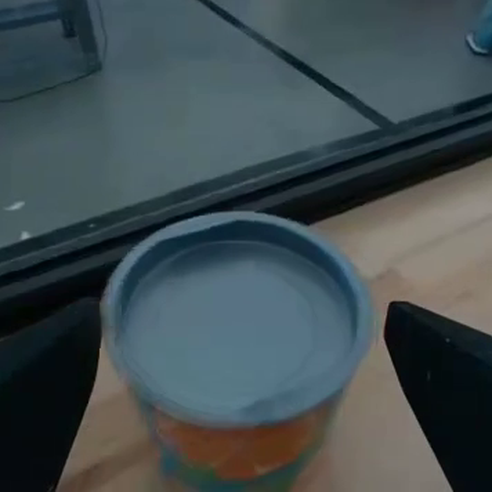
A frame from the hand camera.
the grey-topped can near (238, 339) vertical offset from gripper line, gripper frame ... Down: 0.4 centimetres
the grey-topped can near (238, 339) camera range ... 11.2 centimetres
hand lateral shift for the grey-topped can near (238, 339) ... Left: 0.4 centimetres
